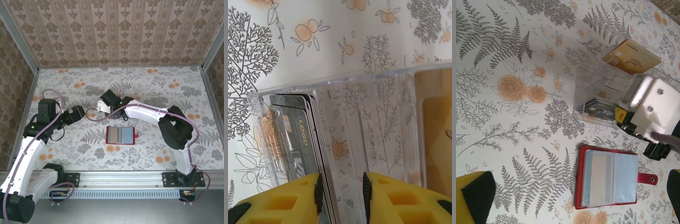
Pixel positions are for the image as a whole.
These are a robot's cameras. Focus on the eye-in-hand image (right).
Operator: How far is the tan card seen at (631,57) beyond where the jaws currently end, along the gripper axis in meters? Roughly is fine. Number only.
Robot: 0.22
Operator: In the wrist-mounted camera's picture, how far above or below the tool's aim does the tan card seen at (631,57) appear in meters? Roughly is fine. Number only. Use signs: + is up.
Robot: 0.03
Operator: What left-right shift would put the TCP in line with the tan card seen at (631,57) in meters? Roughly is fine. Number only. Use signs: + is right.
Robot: 0.08
